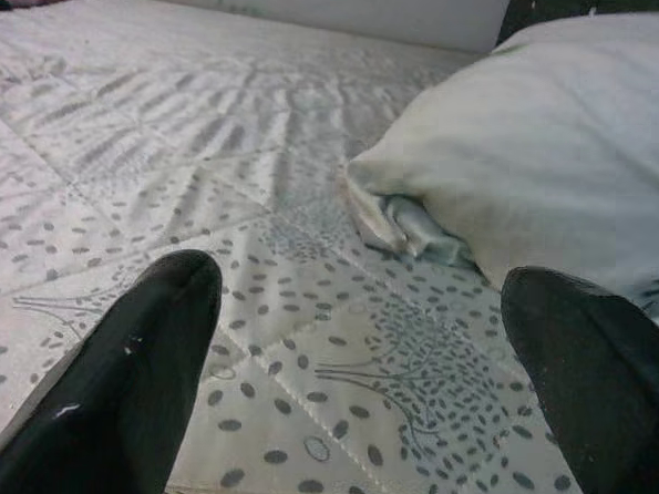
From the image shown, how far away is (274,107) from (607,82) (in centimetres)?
40.3

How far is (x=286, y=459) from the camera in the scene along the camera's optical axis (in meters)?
0.18

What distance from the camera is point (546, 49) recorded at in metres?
0.30

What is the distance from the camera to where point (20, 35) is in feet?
2.24

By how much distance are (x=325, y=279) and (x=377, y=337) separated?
5.5cm

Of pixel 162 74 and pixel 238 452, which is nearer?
pixel 238 452

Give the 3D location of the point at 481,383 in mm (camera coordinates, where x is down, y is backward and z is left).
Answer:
(70, -227, -77)

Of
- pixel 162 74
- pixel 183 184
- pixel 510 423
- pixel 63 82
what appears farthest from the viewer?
pixel 162 74

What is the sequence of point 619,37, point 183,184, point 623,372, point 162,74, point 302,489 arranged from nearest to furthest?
point 623,372, point 302,489, point 619,37, point 183,184, point 162,74

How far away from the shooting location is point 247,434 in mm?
183

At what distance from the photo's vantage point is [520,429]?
0.681ft

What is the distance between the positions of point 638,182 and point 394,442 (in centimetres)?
17.7

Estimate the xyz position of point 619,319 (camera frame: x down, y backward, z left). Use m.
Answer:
(0.011, -0.070, -0.046)

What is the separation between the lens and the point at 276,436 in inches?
7.25

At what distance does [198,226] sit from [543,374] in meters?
0.26

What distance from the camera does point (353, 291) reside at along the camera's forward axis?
10.79 inches

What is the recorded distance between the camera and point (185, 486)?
16.2 centimetres

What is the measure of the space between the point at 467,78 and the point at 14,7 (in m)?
0.93

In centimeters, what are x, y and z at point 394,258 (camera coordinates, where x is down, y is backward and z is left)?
(0.8, -31.6, -4.6)

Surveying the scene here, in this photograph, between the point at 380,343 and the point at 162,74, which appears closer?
the point at 380,343

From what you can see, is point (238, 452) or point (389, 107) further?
point (389, 107)

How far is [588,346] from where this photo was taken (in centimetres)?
7.1

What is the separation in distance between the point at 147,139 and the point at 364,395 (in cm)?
33.1
